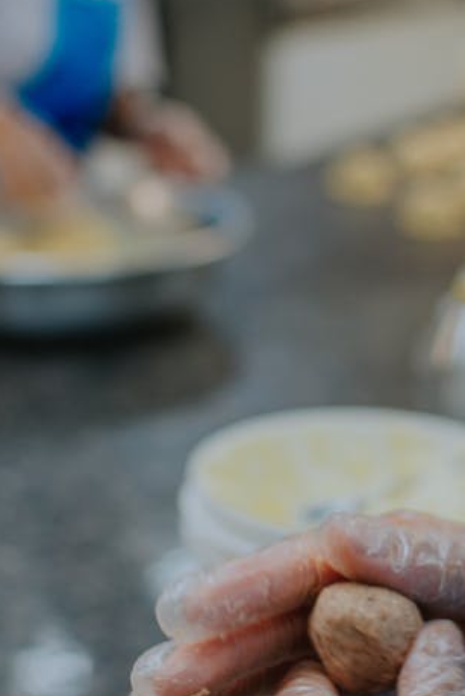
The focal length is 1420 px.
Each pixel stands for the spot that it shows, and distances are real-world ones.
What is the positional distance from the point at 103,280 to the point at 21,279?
0.38 feet

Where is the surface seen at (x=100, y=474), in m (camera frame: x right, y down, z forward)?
(-0.16, 0.15, 1.67)

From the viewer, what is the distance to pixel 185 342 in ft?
7.08

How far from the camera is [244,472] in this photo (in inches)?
44.0

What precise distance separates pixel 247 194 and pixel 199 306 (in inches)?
38.7

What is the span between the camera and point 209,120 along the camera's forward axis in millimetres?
5642

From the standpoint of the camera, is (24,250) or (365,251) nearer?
(24,250)

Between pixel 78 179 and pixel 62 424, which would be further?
pixel 78 179

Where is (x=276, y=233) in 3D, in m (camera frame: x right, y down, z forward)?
(0.09, -0.23, 2.90)

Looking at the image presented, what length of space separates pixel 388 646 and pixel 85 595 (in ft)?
2.29

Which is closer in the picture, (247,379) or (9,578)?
(9,578)

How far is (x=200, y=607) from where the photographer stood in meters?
0.74

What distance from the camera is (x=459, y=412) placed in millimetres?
1705

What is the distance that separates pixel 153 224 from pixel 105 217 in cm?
8

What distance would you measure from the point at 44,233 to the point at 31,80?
0.62m

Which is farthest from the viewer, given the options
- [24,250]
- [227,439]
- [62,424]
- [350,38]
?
[350,38]

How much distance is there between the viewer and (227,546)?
102cm

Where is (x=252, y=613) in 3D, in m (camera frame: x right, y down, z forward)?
(0.01, 0.14, 0.75)

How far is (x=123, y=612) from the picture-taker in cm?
135

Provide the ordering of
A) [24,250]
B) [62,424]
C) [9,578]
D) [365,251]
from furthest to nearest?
1. [365,251]
2. [24,250]
3. [62,424]
4. [9,578]

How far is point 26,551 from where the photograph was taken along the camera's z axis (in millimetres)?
1471

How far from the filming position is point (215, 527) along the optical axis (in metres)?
1.04

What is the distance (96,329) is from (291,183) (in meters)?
1.36
